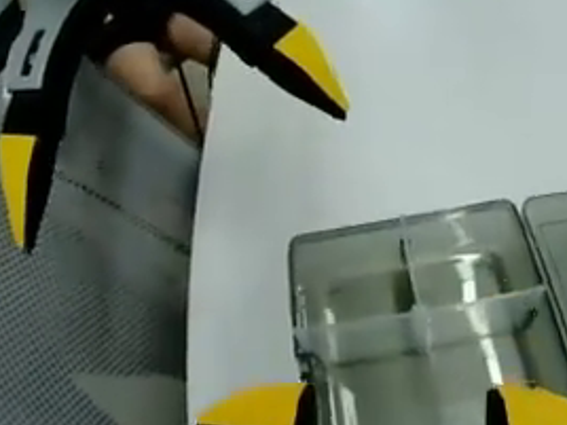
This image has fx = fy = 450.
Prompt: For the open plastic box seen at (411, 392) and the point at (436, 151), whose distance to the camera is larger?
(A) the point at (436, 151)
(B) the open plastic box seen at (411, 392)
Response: (A)

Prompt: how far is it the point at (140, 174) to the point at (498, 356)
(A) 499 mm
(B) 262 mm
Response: (B)

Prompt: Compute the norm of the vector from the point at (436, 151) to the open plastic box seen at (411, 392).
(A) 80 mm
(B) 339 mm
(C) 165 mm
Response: (C)

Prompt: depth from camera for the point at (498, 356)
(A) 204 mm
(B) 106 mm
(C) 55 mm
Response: (A)

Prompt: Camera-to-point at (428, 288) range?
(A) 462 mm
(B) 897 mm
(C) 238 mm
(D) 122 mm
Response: (C)

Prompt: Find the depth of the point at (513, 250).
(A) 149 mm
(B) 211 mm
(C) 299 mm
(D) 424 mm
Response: (B)

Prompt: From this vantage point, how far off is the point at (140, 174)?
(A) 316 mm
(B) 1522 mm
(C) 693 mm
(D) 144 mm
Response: (A)

